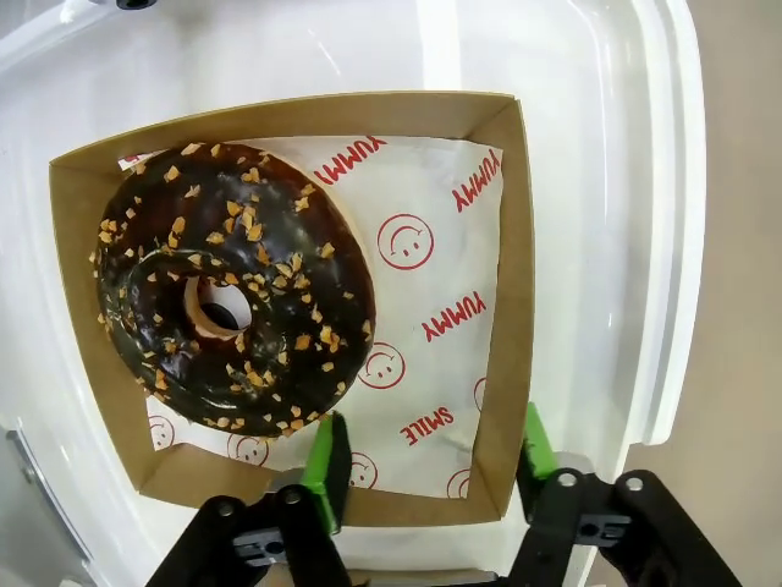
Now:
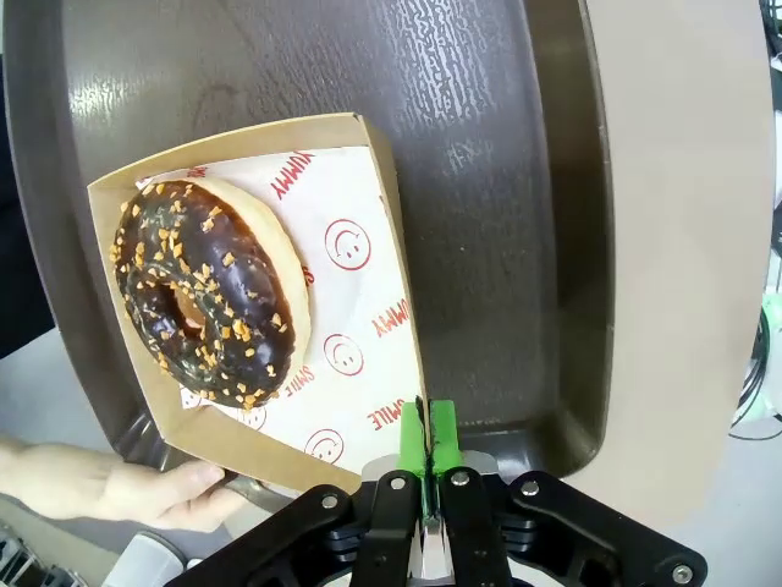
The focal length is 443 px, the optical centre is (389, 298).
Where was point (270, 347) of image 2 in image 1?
moved
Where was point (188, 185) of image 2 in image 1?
moved
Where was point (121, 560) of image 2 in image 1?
out of view
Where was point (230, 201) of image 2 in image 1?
moved
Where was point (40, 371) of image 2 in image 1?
out of view
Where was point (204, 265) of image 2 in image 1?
moved
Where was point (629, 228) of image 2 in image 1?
[757, 282]
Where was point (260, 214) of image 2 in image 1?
moved
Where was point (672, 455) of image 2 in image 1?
out of view
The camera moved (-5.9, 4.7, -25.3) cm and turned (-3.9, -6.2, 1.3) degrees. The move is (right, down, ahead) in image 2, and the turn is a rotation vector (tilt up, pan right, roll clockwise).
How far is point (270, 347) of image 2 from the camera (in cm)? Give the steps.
In image 1: it moved, so can't triangulate
Estimated depth ≈ 13.5 cm
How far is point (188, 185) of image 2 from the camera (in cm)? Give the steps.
In image 1: it moved, so can't triangulate
Estimated depth ≈ 13.0 cm
